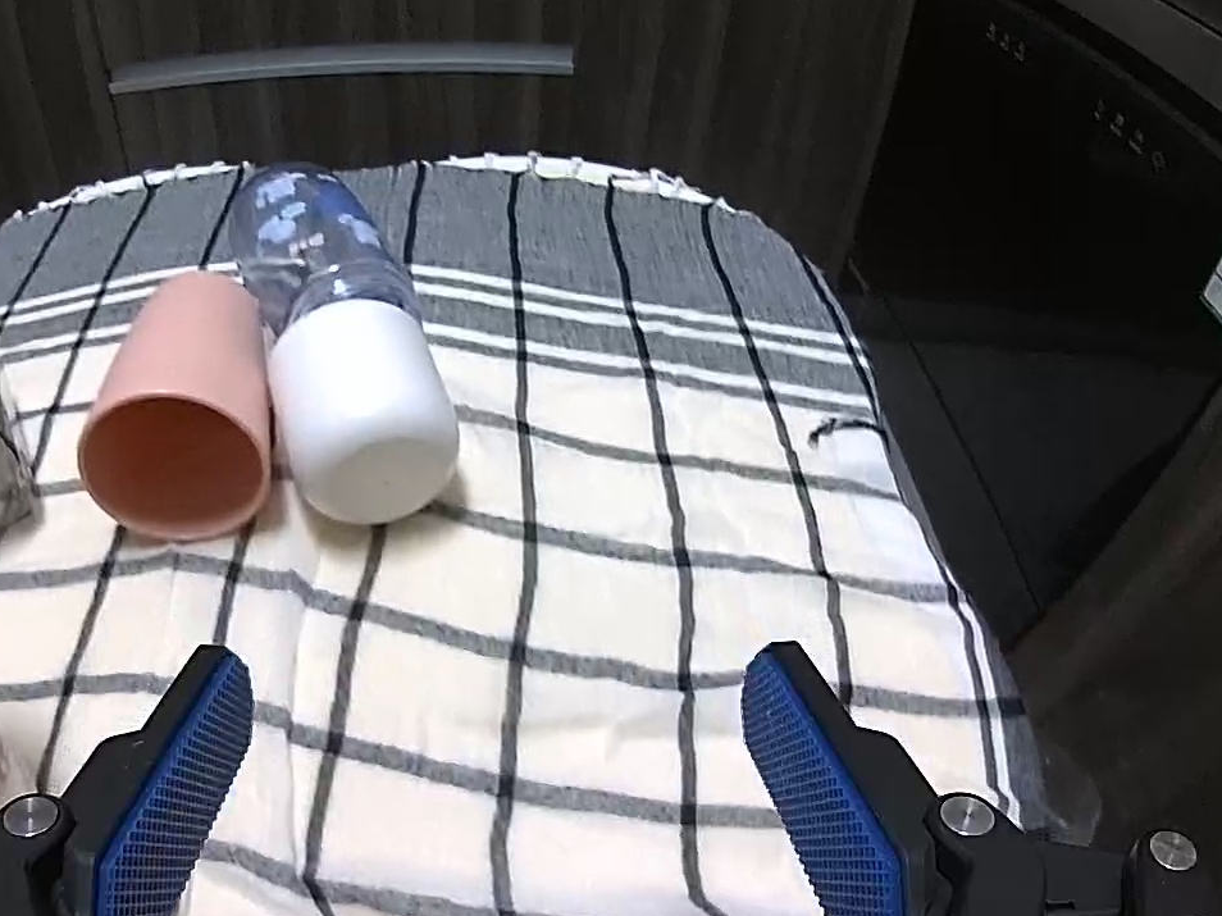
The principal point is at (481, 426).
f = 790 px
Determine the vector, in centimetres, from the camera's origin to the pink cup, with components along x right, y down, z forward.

(-13.1, 0.1, 30.2)

